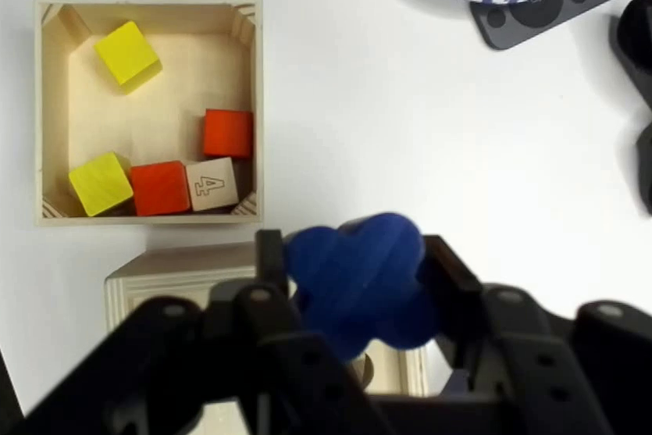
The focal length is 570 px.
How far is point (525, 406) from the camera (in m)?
0.085
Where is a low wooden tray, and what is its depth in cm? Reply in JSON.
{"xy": [40, 108], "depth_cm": 32.6}
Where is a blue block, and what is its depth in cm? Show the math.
Position in the image: (363, 279)
Endpoints: (348, 224), (372, 340)
Span in the image = sqrt((372 - 348)^2 + (340 - 224)^2) = 118 px
Real span: about 3.0 cm
Depth = focal length * real span / span in the image = 570 * 3.0 / 118 = 14.5 cm
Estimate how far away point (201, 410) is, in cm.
12.2
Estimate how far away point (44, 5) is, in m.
0.326
